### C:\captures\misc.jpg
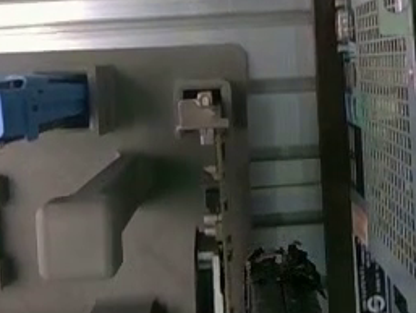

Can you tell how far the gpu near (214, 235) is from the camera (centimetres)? 30.8
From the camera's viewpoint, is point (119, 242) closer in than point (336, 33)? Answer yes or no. yes
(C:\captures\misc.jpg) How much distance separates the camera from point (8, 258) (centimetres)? 37.6
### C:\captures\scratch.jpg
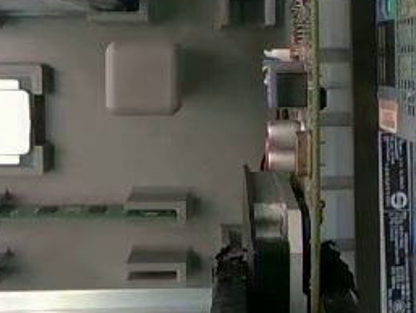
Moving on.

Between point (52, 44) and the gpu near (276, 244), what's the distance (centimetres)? 27.5
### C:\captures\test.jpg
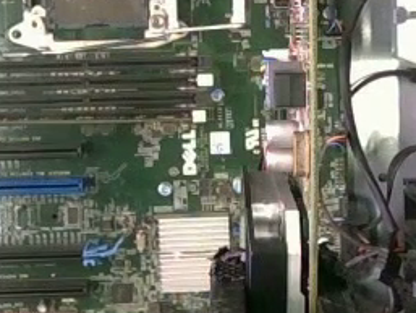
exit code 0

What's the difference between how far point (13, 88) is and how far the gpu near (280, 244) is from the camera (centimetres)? 22.8
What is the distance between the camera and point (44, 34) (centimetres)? 35.8
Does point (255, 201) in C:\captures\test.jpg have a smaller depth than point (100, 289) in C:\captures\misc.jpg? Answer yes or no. yes
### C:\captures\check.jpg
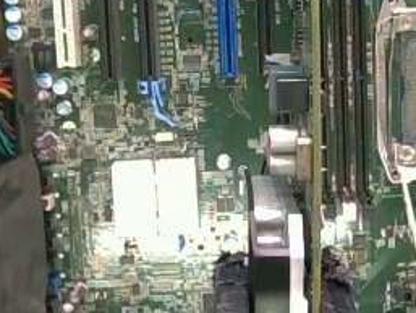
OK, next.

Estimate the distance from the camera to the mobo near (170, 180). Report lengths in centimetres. 34.4
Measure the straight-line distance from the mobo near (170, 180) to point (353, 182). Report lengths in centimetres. 9.8
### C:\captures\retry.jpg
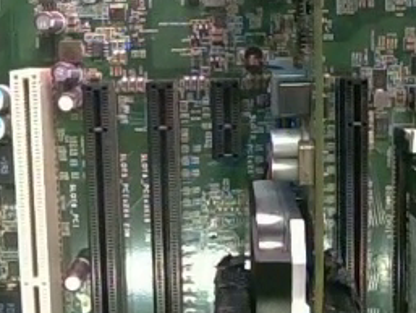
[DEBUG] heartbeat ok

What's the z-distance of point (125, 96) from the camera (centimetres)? 21.0
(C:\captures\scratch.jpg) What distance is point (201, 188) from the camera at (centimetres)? 38.6
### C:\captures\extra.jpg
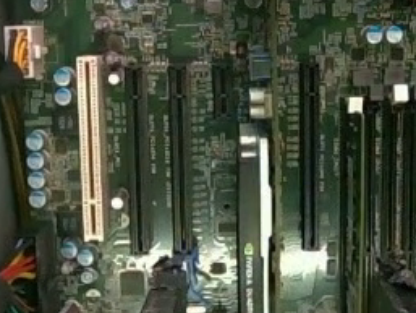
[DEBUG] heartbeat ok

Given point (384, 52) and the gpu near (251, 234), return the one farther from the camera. point (384, 52)
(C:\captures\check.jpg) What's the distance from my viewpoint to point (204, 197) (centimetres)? 34.8
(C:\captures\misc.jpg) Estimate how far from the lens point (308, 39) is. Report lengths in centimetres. 35.7
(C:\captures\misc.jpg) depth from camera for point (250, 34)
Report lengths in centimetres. 35.9
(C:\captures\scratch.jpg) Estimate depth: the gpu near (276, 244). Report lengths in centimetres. 13.6
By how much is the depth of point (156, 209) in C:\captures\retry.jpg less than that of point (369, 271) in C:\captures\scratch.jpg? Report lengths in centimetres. 16.5
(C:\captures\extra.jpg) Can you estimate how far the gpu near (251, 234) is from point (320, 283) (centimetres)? 9.2
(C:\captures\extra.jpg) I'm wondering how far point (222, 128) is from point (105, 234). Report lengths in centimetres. 7.4
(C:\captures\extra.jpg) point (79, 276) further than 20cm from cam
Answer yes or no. yes
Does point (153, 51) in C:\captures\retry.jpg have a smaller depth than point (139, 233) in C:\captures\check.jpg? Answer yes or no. yes
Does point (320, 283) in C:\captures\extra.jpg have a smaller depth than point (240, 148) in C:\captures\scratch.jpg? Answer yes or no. yes
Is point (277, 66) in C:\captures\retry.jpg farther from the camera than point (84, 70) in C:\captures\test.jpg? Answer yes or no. no
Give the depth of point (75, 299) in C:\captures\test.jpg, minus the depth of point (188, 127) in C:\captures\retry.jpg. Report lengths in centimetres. 16.9
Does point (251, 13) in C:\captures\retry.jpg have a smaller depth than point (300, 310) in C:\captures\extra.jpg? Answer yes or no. yes
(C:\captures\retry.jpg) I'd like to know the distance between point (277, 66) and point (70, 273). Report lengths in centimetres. 9.6
